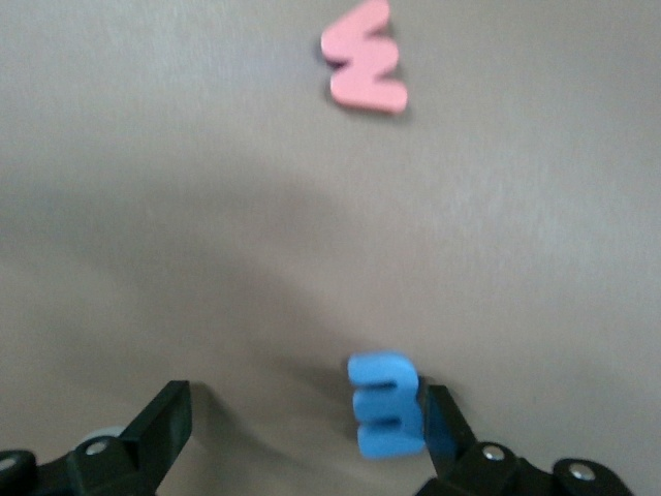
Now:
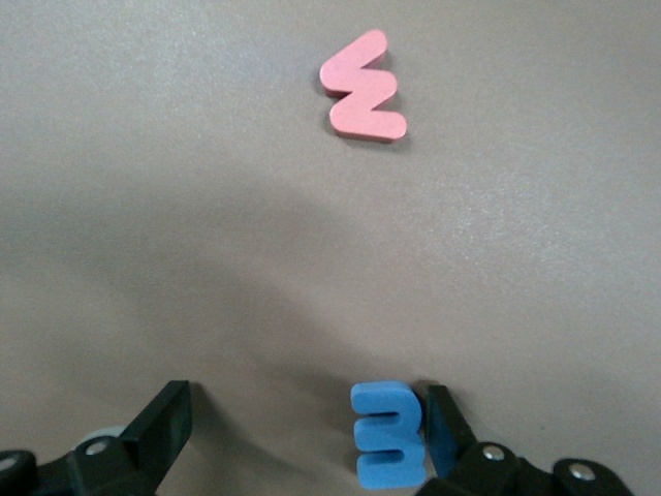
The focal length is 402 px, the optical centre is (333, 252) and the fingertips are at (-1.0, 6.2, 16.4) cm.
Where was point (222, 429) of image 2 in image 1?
[222, 419]
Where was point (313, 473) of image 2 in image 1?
[312, 463]
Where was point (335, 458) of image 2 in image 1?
[333, 447]
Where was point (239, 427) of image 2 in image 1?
[238, 417]
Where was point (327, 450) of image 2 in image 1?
[326, 439]
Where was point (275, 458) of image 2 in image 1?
[274, 448]
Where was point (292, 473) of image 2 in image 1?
[291, 464]
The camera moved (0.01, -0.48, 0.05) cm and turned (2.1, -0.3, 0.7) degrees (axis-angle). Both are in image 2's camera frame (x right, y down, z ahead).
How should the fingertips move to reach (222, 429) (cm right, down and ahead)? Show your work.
Match in image 1: (222, 419)
Lens distortion: small
Without the rotation = (222, 419) rotated by (-2.1, 0.3, -0.7) degrees = (225, 438)
Disparity in y = 438 - 429 = 9 px, too small to triangulate
Estimated depth ~ 14.4 cm
Right of the camera = (x - centre x) * depth / focal length = (222 - 333) * 14.4 / 402 = -4.0 cm
Down from the camera = (y - centre y) * depth / focal length = (429 - 252) * 14.4 / 402 = 6.3 cm
From the fingertips = (right, down, depth) - fingertips = (-4.0, 6.3, 14.4) - (-1.0, 6.2, 16.4) = (-3.0, 0.1, -2.0) cm
Would the fingertips close on that exact spot? maybe
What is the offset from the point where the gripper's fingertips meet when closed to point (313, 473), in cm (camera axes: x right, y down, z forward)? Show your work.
Match in image 1: (312, 463)
Lens distortion: too large to triangulate
Estimated depth ~ 14.5 cm
Right of the camera = (x - centre x) * depth / focal length = (313 - 333) * 14.5 / 402 = -0.7 cm
Down from the camera = (y - centre y) * depth / focal length = (473 - 252) * 14.5 / 402 = 8.0 cm
From the fingertips = (right, down, depth) - fingertips = (-0.7, 8.0, 14.5) - (-1.0, 6.2, 16.4) = (0.3, 1.8, -1.9) cm
Would the fingertips close on that exact spot? maybe
